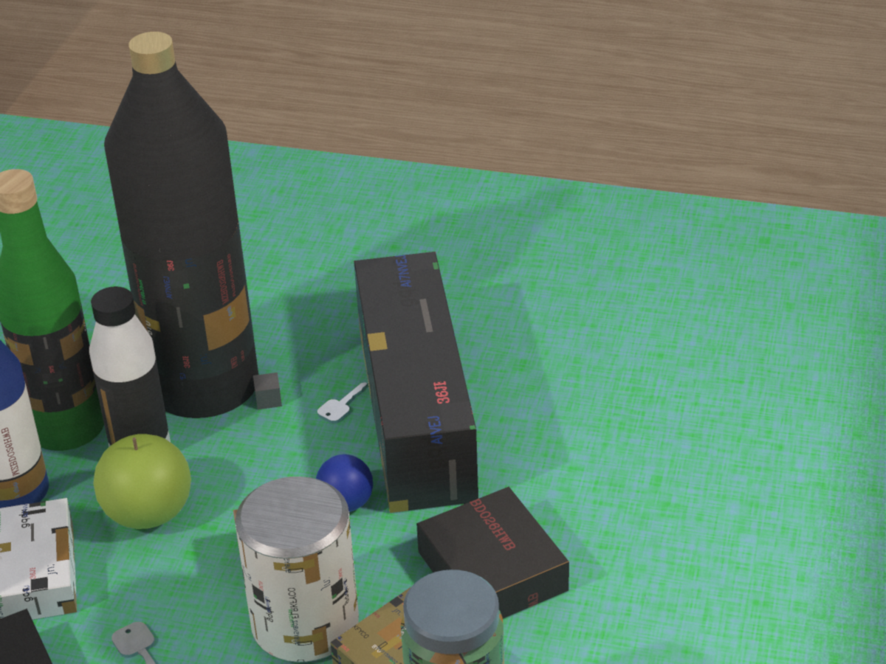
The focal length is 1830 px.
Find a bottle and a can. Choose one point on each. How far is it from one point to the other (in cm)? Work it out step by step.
Bottle: pixel (125, 369), depth ≈ 132.2 cm
Can: pixel (297, 566), depth ≈ 116.8 cm
Offset across the image ≈ 18.5 cm
Depth offset = 132.2 - 116.8 = 15.4 cm
Total distance = √(offset across the image² + depth offset²) = √(18.5² + 15.4²) = 24.1 cm
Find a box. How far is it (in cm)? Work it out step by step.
Position in the image: (416, 383)
Opposite edges: (369, 388), (463, 373)
Size in pixels = √((463 - 369)² + (388 - 373)²) = 95 px
Actual size ≈ 7.1 cm
Depth = focal length × actual size / size in pixels = 1830 × 7.1 / 95 = 136.8 cm
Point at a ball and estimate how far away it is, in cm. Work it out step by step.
Position in the image: (348, 479)
Opposite edges: (328, 458), (368, 499)
Size in pixels = √((368 - 328)² + (499 - 458)²) = 57 px
Actual size ≈ 4.1 cm
Depth = focal length × actual size / size in pixels = 1830 × 4.1 / 57 = 131.6 cm
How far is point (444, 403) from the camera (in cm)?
131.7
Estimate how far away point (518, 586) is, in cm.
124.2
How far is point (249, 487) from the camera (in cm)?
136.4
